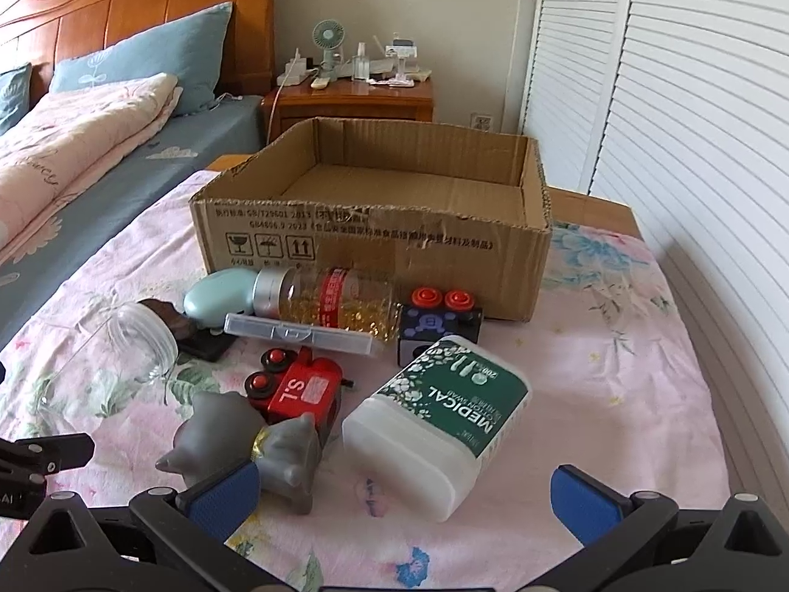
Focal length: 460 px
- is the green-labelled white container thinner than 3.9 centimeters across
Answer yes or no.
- no
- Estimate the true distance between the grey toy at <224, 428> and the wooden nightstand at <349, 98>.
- ~113 centimeters
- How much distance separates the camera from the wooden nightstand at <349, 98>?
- ~105 centimeters
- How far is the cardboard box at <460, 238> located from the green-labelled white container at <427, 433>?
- ~13 centimeters
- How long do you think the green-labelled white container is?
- ~9 centimeters
